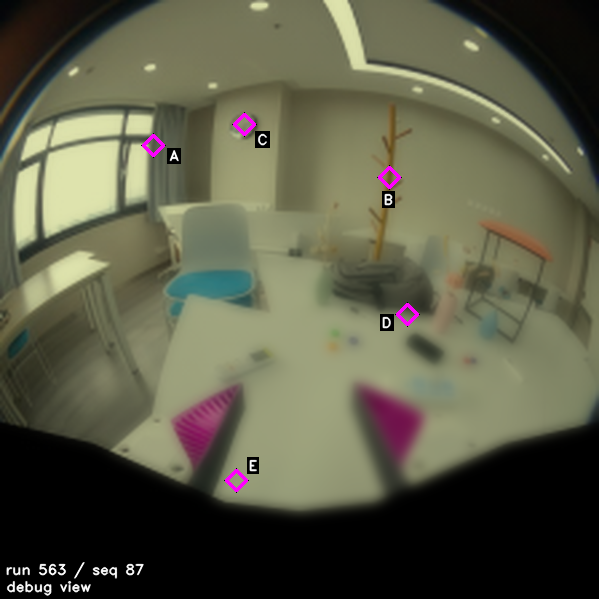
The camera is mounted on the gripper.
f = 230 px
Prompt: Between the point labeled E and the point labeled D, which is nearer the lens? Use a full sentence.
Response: From the camera's viewpoint, the closer of the point labeled D and the point labeled E is the point labeled E.

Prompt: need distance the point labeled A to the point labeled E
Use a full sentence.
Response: The real-world distance between the point labeled A and the point labeled E is approximately 3.37m.

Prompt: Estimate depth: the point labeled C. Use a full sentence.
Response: Along the camera's viewing axis, the point labeled C is 2.14m out.

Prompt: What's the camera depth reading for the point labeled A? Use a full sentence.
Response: From the viewpoint of this photo, the point labeled A is 2.04m away.

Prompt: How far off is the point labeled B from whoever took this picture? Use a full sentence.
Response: The camera depth at the point labeled B is 1.22m.

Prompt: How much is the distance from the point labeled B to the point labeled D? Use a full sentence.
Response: The Euclidean distance from the point labeled B to the point labeled D measures 0.87m.

